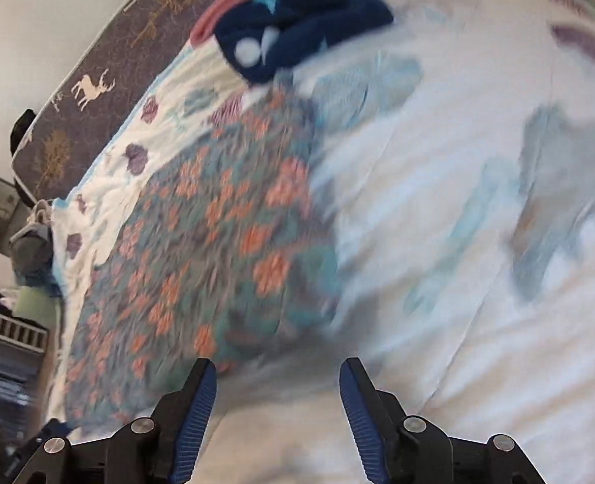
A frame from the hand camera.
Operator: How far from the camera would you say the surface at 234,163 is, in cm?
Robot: 27.0 centimeters
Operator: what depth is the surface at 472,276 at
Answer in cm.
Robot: 11.6 centimeters
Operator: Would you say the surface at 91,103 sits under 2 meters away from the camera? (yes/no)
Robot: Yes
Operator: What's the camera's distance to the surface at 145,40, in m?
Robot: 0.810 meters
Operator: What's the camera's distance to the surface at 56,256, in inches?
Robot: 39.6 inches
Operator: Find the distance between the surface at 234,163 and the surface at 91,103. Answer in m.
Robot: 1.123 meters
